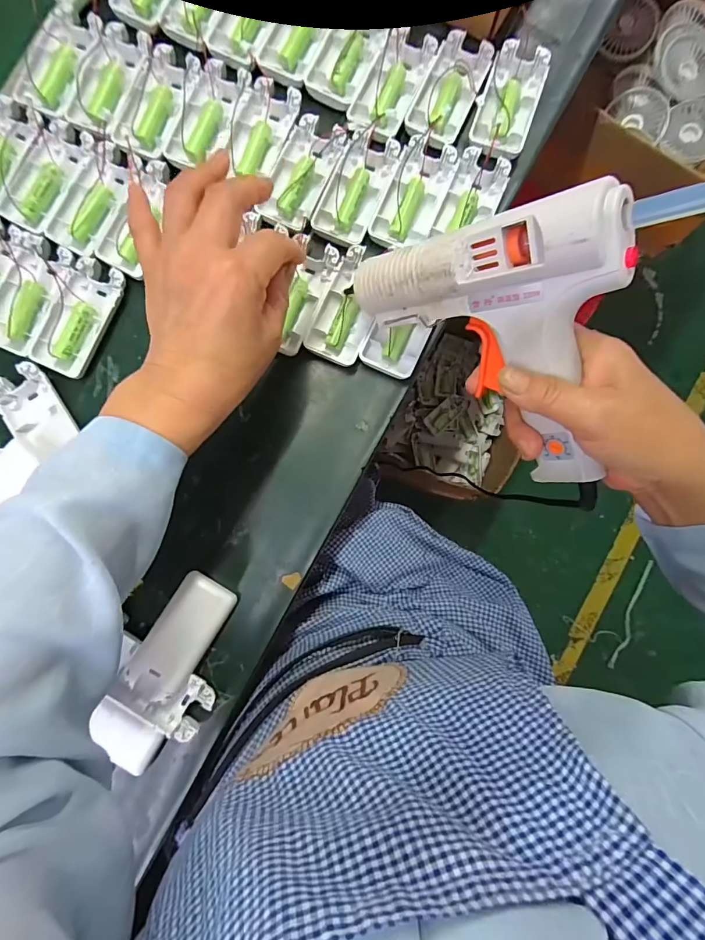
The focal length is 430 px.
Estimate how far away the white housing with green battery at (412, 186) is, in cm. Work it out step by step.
Opposite edges: (424, 137), (375, 243)
Real size ≈ 9.7 cm
Size in pixels = √((424 - 375)² + (243 - 137)²) = 117 px
Depth = focal length × real size / size in pixels = 430 × 9.7 / 117 = 35.6 cm
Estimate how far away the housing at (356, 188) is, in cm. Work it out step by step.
Opposite edges: (392, 139), (337, 245)
Real size ≈ 10.0 cm
Size in pixels = √((392 - 337)² + (245 - 139)²) = 119 px
Depth = focal length × real size / size in pixels = 430 × 10.0 / 119 = 36.1 cm
